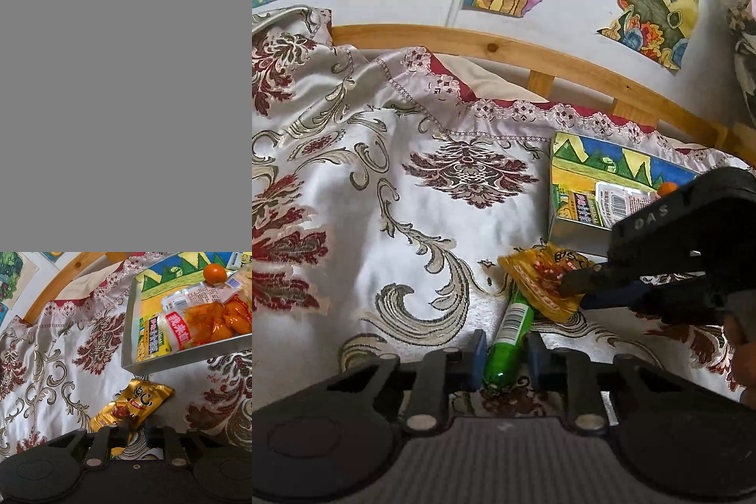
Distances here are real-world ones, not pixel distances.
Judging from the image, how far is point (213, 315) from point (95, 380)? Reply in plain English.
In the real scene, point (213, 315) and point (95, 380) are separated by 20.8 cm, point to point.
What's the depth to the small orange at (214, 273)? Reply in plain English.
The range from the camera to the small orange at (214, 273) is 12.2 cm.
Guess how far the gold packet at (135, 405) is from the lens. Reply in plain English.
The gold packet at (135, 405) sits 14.8 cm from the camera.
